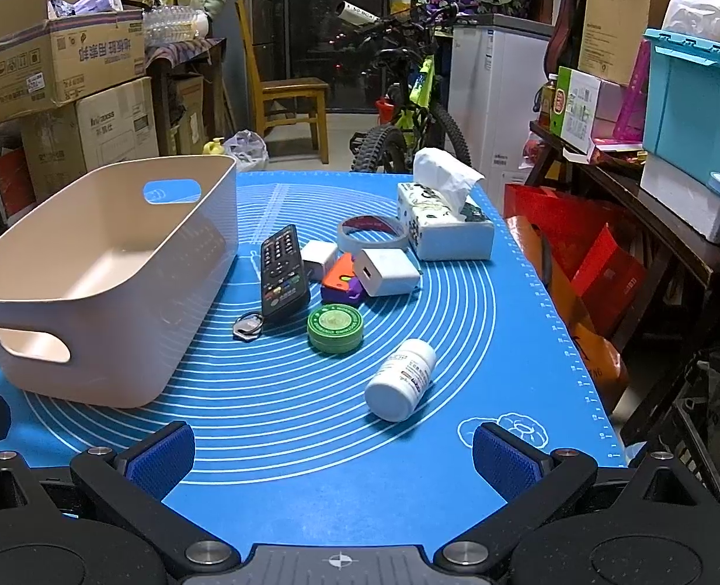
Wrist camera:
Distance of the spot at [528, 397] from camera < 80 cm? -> Yes.
